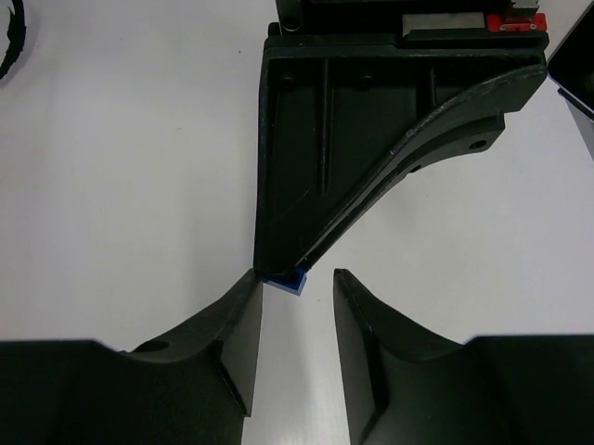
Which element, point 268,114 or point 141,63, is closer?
point 268,114

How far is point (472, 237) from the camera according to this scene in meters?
0.385

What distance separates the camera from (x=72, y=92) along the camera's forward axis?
1.299 ft

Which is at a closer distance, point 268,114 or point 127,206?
point 268,114

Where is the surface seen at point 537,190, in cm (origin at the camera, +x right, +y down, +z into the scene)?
(26.9, -4.2, 41.5)

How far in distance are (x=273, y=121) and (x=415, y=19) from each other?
0.063m

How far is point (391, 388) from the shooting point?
6.1 cm

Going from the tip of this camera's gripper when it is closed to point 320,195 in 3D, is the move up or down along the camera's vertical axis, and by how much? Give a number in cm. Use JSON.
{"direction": "up", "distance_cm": 3.3}

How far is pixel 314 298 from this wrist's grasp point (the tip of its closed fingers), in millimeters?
200

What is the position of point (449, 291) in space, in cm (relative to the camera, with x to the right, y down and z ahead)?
(14.4, 6.4, 36.0)

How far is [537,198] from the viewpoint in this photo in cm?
41.1

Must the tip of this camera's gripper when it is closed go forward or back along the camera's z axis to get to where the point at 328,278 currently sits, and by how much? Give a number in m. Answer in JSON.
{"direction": "forward", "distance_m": 0.202}

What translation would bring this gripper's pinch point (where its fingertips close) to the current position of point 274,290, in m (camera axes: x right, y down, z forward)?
(-0.025, 0.038, 0.193)

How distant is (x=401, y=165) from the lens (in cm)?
15.2

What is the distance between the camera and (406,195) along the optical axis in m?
0.395

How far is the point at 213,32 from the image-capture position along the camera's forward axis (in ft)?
1.472

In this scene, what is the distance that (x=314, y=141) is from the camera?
5.36 inches

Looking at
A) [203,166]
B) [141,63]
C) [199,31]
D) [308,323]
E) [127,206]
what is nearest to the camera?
[308,323]

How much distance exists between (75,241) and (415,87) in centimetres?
33.1

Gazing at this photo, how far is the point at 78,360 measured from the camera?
0.110ft

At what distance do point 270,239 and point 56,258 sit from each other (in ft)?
0.963

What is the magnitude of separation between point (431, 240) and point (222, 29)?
1.177 ft

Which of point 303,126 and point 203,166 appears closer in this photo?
point 303,126

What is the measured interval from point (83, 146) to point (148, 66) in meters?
0.123

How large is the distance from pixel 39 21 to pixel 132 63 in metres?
0.124

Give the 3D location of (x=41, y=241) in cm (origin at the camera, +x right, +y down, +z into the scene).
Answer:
(-24.3, 1.3, 33.4)

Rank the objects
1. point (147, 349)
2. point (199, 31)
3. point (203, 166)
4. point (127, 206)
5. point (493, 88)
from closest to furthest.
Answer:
1. point (147, 349)
2. point (493, 88)
3. point (127, 206)
4. point (203, 166)
5. point (199, 31)
